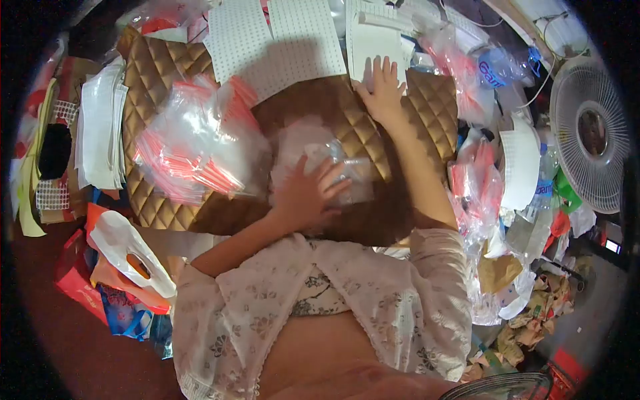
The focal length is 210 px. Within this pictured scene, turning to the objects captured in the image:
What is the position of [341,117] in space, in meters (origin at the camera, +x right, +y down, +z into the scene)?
(0.035, -0.170, 0.374)

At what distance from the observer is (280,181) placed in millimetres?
356

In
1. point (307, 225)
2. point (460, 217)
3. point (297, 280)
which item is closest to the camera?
point (297, 280)

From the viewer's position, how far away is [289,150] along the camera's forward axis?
0.35 metres

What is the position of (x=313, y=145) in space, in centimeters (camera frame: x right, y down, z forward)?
(-1.9, -10.7, 36.1)

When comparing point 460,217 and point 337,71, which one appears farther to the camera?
point 460,217

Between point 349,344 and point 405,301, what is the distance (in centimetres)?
7.6

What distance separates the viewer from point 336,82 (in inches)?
14.26

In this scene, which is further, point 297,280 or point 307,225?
point 307,225

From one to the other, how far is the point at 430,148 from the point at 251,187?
0.39m

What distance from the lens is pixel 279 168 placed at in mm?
356

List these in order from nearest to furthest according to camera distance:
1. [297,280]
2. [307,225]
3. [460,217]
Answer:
1. [297,280]
2. [307,225]
3. [460,217]

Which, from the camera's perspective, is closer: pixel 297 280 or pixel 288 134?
pixel 297 280

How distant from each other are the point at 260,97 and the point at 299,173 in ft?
0.56

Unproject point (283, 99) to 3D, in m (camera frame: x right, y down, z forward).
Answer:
(-0.075, -0.199, 0.347)

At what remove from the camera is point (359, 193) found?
389 millimetres

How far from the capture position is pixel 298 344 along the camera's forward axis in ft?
0.53

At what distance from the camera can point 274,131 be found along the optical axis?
0.35 m

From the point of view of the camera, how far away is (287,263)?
255 mm

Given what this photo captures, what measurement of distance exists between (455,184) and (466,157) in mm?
79

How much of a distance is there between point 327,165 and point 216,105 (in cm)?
24.1

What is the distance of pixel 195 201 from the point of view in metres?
0.35

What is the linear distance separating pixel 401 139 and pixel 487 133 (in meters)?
0.32
